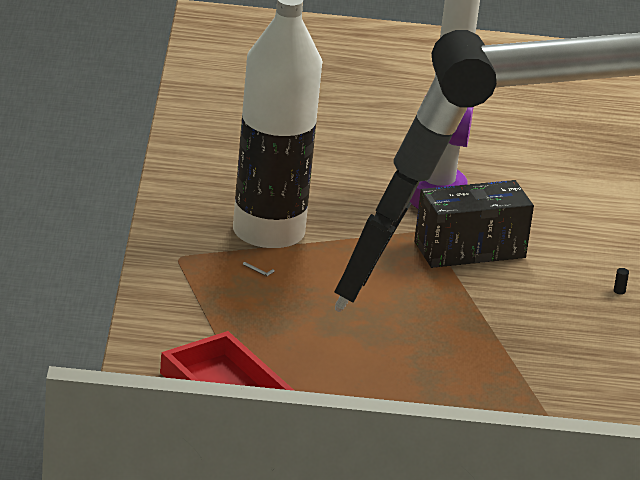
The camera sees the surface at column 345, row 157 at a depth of 3.5 m.
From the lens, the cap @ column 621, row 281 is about 3.3 m away.
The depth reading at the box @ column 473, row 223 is 3.3 m.
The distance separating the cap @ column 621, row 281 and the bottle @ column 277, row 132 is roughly 0.4 m.
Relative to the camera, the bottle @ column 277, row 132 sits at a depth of 3.2 m.
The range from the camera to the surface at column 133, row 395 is 2.5 m.
